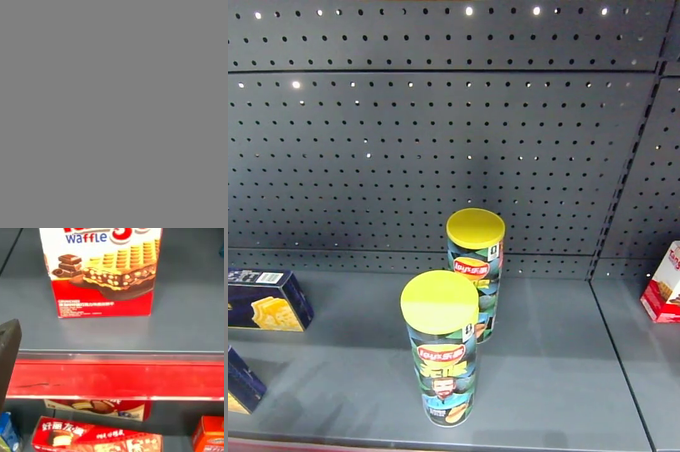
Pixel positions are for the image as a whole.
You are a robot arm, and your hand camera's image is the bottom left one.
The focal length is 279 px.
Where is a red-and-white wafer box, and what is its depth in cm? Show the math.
Pixel: (102, 249)
Edge pixels: (43, 251), (159, 251)
Span in the image = 159 − 43 = 116 px
Physical span ≈ 9.4 cm
Distance from the camera = focal length × physical span / span in the image = 279 × 9.4 / 116 = 22.6 cm
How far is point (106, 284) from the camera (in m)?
0.25
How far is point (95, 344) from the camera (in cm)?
25.7
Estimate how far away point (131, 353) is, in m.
0.25
